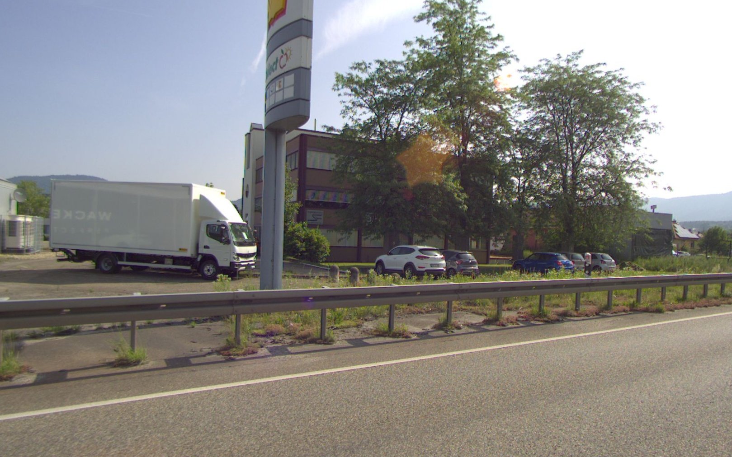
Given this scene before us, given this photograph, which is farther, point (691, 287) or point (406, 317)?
point (691, 287)

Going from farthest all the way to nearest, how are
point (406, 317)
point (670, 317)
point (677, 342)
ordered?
point (670, 317), point (406, 317), point (677, 342)

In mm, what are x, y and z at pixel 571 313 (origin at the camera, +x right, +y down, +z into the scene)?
(4585, 1821, 9990)

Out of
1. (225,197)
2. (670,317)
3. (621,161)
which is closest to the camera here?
(670,317)

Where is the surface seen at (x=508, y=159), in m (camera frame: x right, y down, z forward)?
(9.36, -4.34, 29.65)

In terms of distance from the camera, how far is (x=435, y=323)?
8213 mm

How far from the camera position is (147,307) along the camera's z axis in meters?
5.27

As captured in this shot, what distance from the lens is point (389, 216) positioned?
85.2 ft

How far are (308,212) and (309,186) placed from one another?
6.64 ft

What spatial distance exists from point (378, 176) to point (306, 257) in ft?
23.3

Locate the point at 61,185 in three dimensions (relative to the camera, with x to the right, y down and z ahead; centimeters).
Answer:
(-1191, -159, 1724)

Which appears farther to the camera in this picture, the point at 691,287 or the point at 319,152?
the point at 319,152

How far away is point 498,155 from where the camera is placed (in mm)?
31239

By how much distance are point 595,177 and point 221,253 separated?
30795 mm

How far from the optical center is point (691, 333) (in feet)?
26.2

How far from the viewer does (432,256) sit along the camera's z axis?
2153 centimetres

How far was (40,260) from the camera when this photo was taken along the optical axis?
65.7 feet

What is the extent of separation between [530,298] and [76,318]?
9.97 m

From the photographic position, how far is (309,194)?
118ft

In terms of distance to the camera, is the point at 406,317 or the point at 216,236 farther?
the point at 216,236

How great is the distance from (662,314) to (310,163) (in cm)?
2914

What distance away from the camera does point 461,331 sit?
764 cm

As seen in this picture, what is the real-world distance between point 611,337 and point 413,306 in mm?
3980
